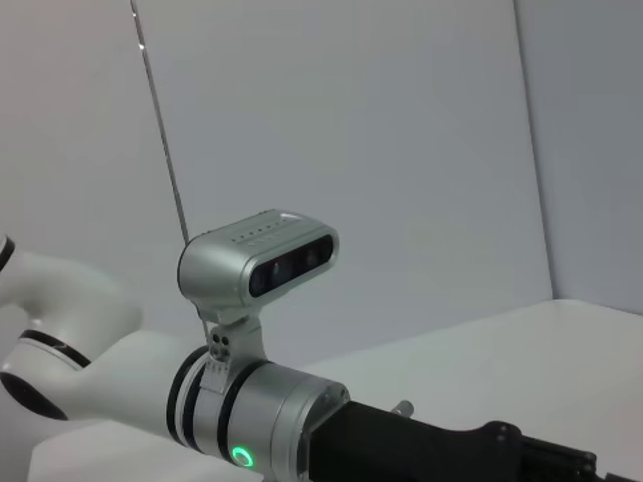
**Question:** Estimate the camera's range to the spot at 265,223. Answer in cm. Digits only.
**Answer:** 42.9

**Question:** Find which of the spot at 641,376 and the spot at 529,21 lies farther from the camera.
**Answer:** spot at 529,21

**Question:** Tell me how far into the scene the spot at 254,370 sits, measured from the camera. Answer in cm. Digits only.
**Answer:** 42.5

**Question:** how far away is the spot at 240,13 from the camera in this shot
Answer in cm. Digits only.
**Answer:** 78.2

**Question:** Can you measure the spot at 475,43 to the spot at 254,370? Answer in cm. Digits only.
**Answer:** 55.7

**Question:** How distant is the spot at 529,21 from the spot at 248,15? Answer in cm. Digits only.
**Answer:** 30.1

